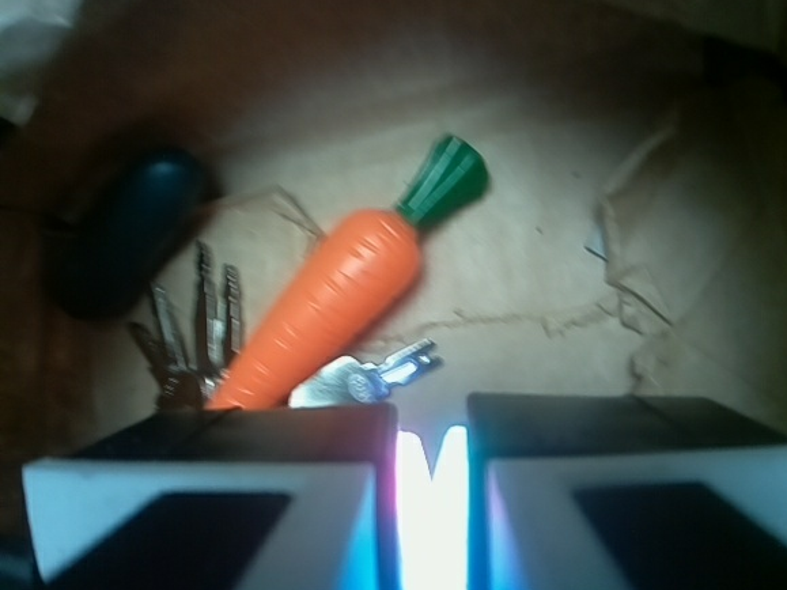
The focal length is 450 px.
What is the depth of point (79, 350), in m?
0.162
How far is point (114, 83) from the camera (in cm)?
12.6
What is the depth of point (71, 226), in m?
0.151
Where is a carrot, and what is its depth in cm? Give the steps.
Location: (367, 263)
Opposite edges: (314, 251), (378, 316)
Apparent size = √((378 - 314)² + (316 - 251)²) = 91 px
Physical size ≈ 2.8 cm
Distance = focal length · physical size / apparent size = 450 · 2.8 / 91 = 13.8 cm
